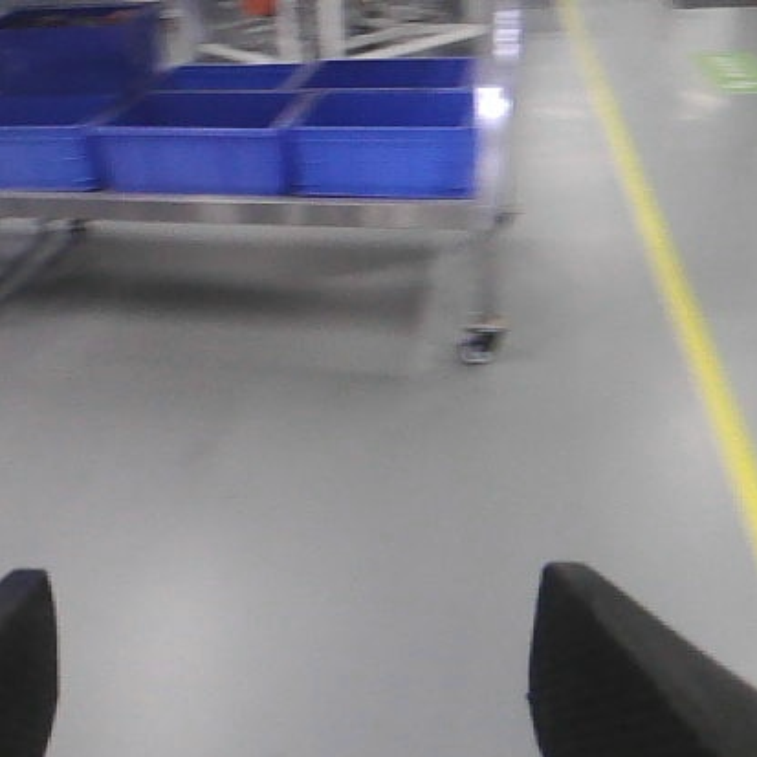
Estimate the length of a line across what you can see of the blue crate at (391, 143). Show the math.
Actual span ≈ 40.7 cm
Edges: (292, 143), (475, 143)
Span in the image = 475 - 292 = 183 px
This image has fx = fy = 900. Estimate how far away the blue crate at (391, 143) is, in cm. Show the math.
Depth = focal length * actual span / span in the image = 900 * 40.7 / 183 = 200.2 cm
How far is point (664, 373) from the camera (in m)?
2.065
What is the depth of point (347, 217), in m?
2.041
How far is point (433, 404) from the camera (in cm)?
202.2
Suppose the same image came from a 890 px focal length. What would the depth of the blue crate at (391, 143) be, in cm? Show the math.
Depth = focal length * actual span / span in the image = 890 * 40.7 / 183 = 197.9 cm
